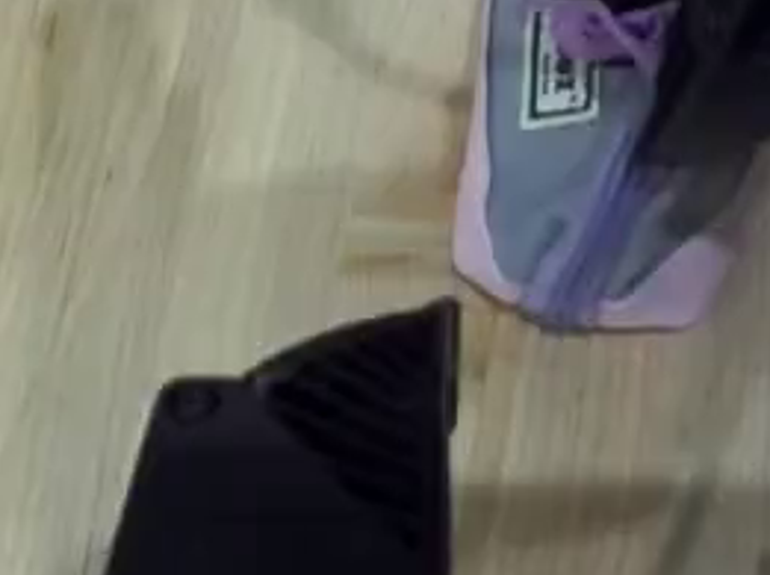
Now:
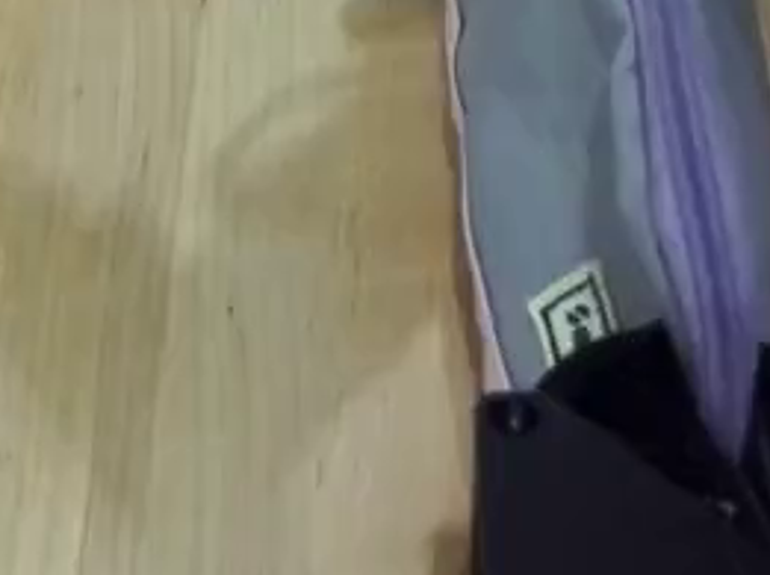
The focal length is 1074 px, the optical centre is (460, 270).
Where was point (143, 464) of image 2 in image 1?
[230, 36]
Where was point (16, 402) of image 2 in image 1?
out of view
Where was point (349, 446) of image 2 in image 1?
[406, 51]
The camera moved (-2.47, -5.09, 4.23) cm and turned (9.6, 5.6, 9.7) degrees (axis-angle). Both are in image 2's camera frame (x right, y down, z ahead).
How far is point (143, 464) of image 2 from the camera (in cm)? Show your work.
Same point in image 1: (230, 36)
Lens distortion: small
Corrected for the turn = (230, 36) rotated by (-9.6, -5.6, -9.7) degrees = (102, 266)
Shift in y = 266 - 464 = -198 px
Pixels from centre = 266 - 270 = -4 px
Depth = (focal length * move down - pixels from centre * move ahead) / shift = (1074 * (-5.09) - (-4) * 4.23) / (-198) = (-5466.66 - (-16.92)) / (-198) = -5449.74 / (-198) = 27.5 cm
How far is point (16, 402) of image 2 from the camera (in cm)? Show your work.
Same point in image 1: out of view, so can't triangulate
Depth ≈ 28.4 cm
